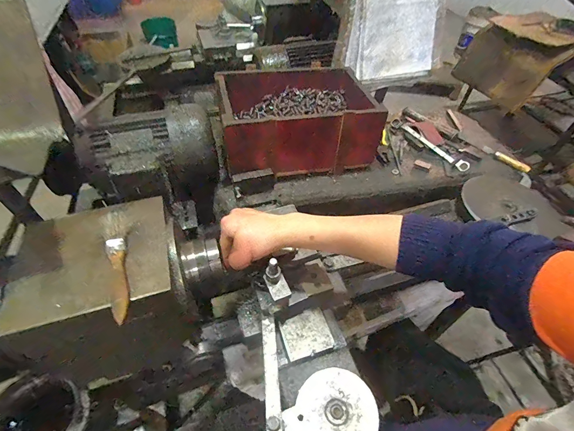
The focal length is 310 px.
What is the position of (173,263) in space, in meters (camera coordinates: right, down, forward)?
(-0.142, 0.060, 0.386)

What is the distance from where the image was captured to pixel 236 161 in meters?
0.733

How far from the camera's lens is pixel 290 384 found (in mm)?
430

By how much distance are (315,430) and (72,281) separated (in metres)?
0.339

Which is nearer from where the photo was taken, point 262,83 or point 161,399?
point 161,399

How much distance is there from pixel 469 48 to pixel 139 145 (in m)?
2.390

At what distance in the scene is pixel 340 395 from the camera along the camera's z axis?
0.397 metres

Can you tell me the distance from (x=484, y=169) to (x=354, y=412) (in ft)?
2.264

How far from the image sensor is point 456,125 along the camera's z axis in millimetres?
936

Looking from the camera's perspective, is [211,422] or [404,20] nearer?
[211,422]

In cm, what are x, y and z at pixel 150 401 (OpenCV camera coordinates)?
(-26.7, 36.1, 59.8)

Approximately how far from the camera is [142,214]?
410 mm

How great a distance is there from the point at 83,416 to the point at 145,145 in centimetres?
49.6

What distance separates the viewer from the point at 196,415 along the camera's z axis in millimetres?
651

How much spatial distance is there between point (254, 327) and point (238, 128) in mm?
445

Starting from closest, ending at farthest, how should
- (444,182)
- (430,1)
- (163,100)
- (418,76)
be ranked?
(444,182), (430,1), (418,76), (163,100)

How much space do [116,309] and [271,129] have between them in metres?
0.517

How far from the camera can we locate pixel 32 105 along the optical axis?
55.4 cm

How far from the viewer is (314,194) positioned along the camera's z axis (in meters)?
0.733

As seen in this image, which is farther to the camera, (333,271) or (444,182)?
(444,182)

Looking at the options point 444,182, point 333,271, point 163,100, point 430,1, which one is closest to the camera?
point 333,271

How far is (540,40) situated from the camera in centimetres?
170.3

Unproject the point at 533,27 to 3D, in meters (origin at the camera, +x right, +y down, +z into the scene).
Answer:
(1.440, -1.094, 1.788)
